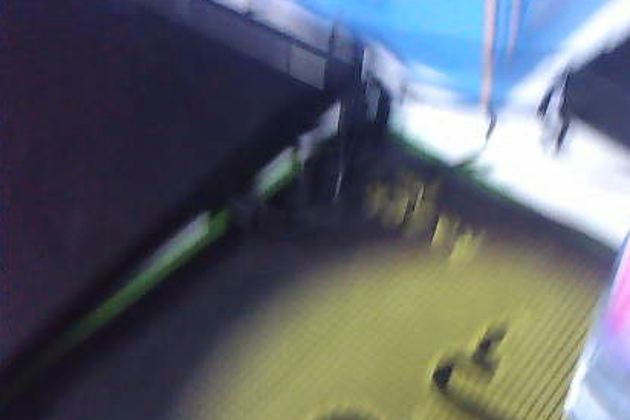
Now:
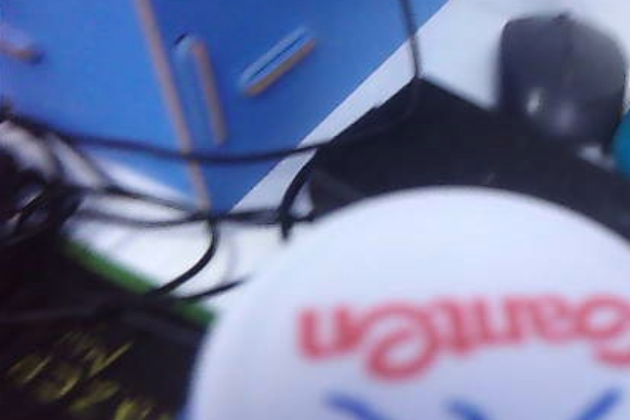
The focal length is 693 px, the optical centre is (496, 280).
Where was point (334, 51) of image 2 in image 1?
out of view
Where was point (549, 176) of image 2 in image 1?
out of view
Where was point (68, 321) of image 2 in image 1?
[399, 162]
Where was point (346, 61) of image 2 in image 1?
out of view
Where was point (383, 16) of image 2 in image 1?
out of view
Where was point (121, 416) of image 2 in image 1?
[440, 224]
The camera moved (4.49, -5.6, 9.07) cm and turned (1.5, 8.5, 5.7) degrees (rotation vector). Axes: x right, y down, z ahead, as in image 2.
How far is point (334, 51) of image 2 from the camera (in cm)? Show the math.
Same point in image 1: out of view, so can't triangulate
Depth by eye ≈ 29.5 cm
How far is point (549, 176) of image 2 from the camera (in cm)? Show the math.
Same point in image 1: out of view, so can't triangulate
Depth by eye ≈ 26.8 cm
